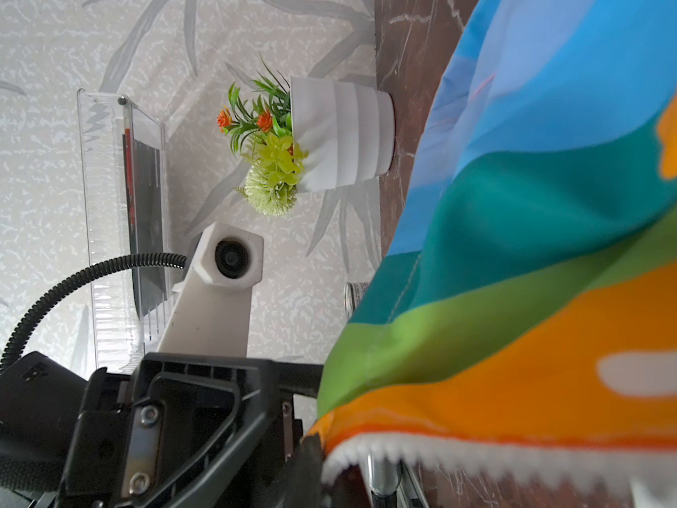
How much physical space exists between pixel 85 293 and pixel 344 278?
41.9 cm

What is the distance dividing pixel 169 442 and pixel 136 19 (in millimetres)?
603

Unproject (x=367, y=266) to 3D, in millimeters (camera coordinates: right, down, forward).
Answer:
(46, 21, 571)

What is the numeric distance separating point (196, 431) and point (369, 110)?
34.4 centimetres

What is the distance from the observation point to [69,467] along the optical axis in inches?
4.77

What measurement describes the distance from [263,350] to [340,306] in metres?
0.146

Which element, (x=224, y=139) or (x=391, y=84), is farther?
(x=224, y=139)

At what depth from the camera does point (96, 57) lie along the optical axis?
0.503 meters

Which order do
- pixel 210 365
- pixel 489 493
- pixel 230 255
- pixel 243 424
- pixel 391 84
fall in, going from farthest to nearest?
pixel 391 84 > pixel 489 493 > pixel 230 255 > pixel 210 365 > pixel 243 424

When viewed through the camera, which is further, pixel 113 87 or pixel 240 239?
pixel 113 87

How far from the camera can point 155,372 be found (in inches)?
5.19

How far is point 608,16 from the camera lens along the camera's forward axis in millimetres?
99

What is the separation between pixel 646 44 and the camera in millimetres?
89

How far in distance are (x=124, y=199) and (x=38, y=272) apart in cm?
25.0

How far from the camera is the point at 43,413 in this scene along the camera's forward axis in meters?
0.159

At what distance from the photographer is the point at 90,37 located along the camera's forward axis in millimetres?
500

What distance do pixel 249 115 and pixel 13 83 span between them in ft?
1.328

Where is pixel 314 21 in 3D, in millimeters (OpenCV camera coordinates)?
(-38, -336, 529)

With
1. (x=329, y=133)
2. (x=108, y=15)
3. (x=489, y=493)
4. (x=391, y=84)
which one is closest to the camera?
(x=489, y=493)

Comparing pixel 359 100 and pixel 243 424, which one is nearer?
pixel 243 424

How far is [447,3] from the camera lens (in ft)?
0.809

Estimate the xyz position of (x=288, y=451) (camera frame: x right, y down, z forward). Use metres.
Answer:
(-0.022, 0.081, 0.148)

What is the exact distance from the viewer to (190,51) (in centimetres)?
51.7
